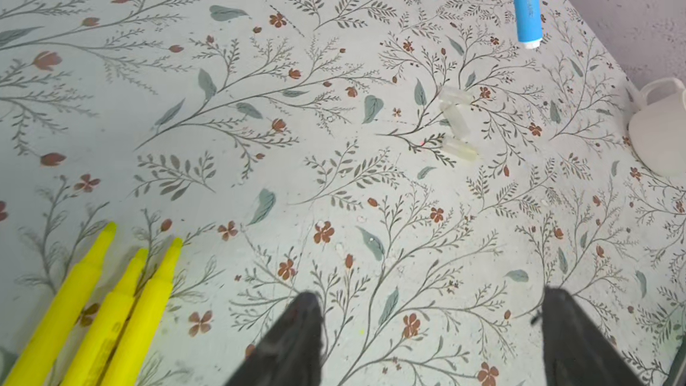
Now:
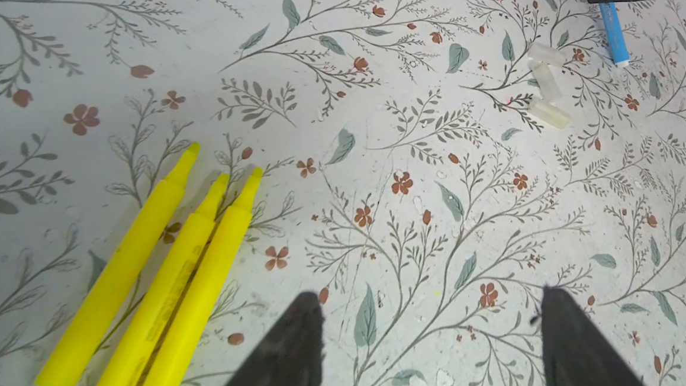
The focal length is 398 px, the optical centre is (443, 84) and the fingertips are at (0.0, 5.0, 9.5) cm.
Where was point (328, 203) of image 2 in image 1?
[251, 262]
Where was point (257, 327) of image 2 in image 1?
out of view
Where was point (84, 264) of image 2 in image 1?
out of view
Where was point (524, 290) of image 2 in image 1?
[444, 315]
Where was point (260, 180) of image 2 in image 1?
[180, 250]
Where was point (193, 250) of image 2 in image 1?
[112, 328]
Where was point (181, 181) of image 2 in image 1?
[97, 262]
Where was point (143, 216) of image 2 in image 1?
[58, 303]
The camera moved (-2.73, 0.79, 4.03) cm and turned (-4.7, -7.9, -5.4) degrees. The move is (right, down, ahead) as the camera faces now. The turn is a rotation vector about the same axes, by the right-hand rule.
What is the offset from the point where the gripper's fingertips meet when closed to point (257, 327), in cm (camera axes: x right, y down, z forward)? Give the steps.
In image 1: out of view, so can't triangulate
Depth ≈ 21.8 cm
Right of the camera ≈ -10.1 cm
Down from the camera ≈ 12.4 cm
Offset = (right, down, depth) - fingertips = (-10.1, 12.4, 21.8) - (0.0, 5.0, 9.5) = (-10.1, 7.4, 12.3) cm
Between the fingers? no
